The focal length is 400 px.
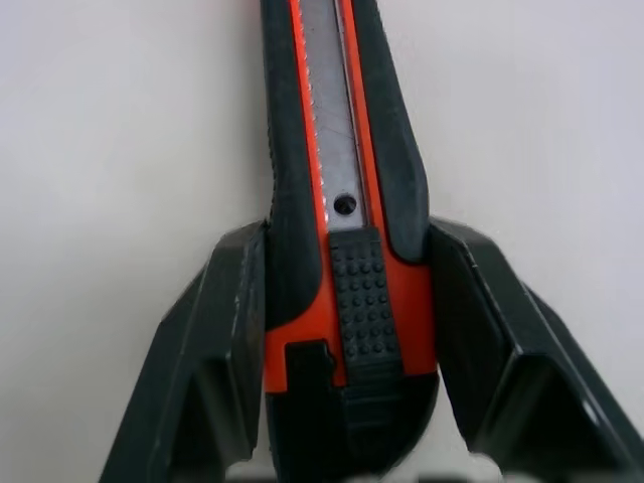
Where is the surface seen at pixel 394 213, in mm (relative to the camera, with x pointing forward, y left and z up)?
(80, -15, 6)

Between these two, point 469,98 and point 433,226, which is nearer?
point 433,226

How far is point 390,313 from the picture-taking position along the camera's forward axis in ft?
0.249

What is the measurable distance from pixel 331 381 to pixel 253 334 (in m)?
0.018

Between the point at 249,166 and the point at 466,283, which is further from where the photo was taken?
the point at 249,166

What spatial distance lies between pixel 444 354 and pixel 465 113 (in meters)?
0.072

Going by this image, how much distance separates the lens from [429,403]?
2.98 inches

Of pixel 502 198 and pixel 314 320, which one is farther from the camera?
pixel 502 198

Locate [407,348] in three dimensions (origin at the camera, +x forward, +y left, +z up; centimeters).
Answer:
(7.6, -1.6, -2.1)

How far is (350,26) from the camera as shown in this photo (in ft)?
0.307

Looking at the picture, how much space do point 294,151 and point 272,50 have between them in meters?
0.028

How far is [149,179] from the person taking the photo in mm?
105

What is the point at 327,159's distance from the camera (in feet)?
0.281

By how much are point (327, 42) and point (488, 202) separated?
0.058 meters

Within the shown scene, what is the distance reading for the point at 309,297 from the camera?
0.077m

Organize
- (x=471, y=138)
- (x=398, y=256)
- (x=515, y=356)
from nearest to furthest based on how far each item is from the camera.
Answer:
(x=515, y=356)
(x=398, y=256)
(x=471, y=138)

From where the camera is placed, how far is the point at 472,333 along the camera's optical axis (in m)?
0.064

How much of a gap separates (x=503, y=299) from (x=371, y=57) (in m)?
0.062

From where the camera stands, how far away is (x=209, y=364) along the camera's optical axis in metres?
0.057

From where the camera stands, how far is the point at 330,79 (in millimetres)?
92

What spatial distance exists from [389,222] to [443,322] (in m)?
0.022

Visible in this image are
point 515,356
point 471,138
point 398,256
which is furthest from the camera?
point 471,138

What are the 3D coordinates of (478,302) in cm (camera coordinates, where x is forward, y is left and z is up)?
(6.2, -2.5, -1.0)
